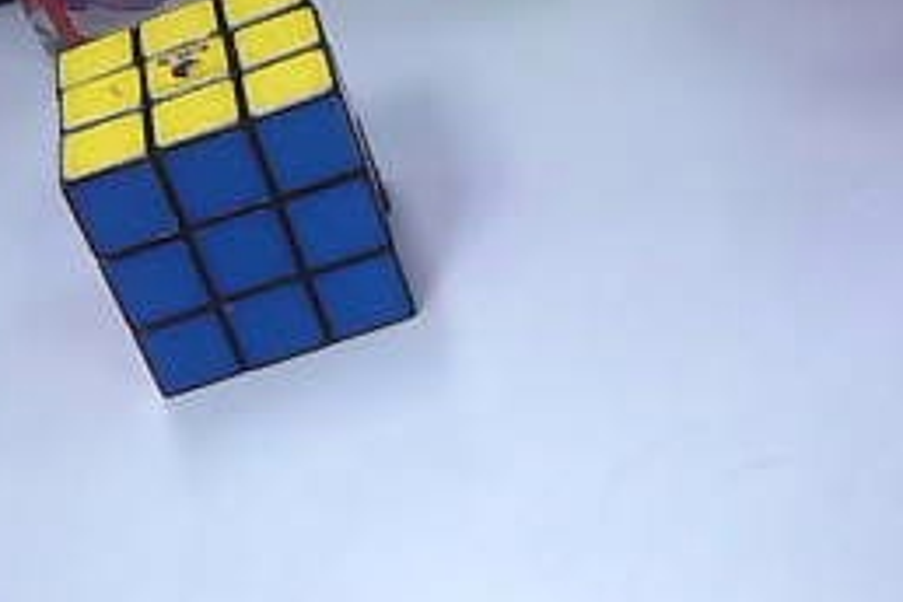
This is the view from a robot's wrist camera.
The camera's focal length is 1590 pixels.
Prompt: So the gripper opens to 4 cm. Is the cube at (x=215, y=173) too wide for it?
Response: yes

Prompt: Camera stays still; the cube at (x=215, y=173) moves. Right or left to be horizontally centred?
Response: right

